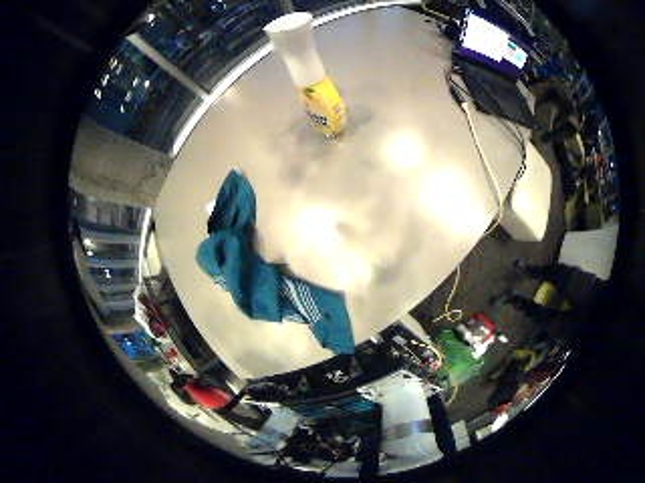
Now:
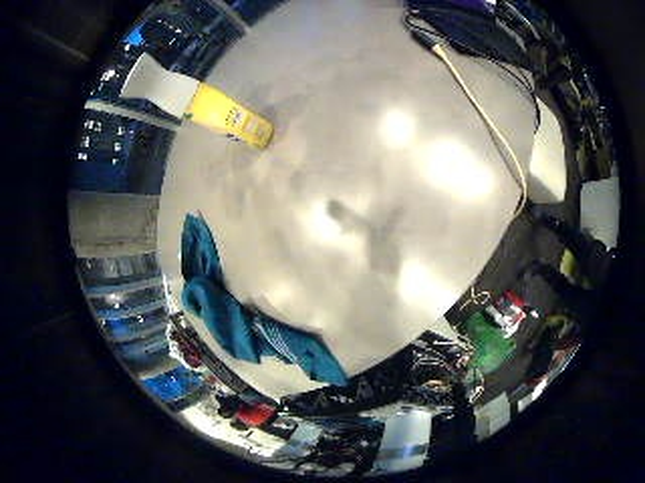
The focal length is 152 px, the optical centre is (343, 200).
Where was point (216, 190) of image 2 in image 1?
[272, 157]
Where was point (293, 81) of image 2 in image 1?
[362, 96]
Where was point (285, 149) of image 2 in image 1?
[352, 144]
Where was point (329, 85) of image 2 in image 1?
[390, 110]
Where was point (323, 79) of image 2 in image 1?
[386, 104]
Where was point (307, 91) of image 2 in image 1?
[373, 108]
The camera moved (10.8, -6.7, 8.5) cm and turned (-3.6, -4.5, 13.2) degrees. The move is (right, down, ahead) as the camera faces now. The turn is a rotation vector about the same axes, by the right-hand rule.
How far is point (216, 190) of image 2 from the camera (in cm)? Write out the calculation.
Same point in image 1: (272, 157)
Lens distortion: too large to triangulate
Estimated depth ≈ 27.2 cm
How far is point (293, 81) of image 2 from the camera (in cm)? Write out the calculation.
Same point in image 1: (362, 96)
Lens distortion: too large to triangulate
Estimated depth ≈ 23.8 cm
